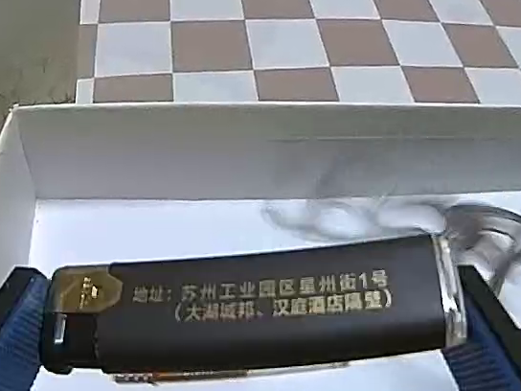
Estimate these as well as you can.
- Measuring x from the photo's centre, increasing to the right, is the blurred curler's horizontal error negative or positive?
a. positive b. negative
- a
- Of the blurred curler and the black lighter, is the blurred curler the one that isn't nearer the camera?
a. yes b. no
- a
